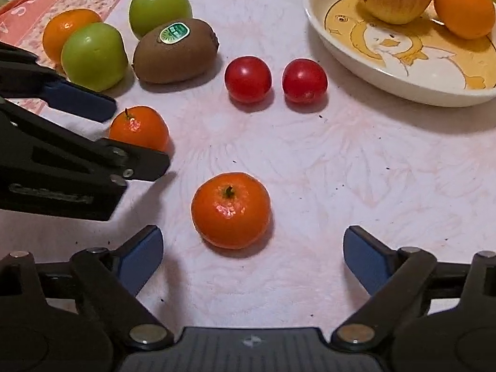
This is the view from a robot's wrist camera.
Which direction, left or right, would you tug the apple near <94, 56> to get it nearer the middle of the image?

right

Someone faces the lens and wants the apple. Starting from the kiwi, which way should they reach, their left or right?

right

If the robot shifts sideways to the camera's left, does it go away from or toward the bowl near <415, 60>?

away from

